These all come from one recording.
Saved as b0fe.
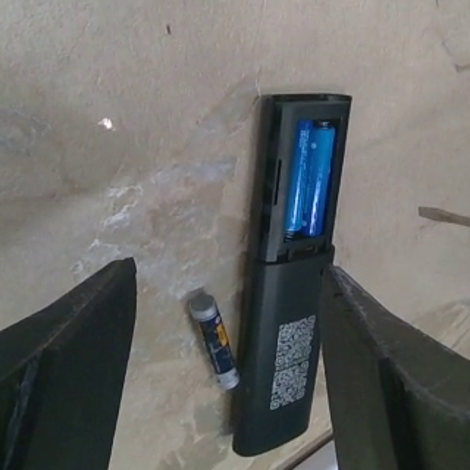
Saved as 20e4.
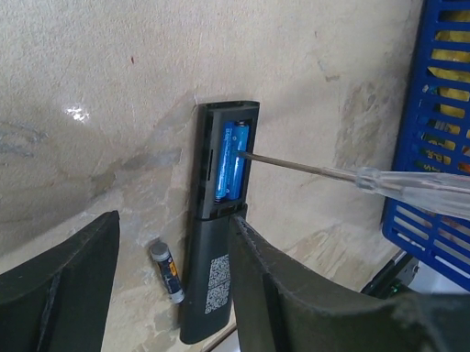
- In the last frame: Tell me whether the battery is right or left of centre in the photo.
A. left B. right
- A.
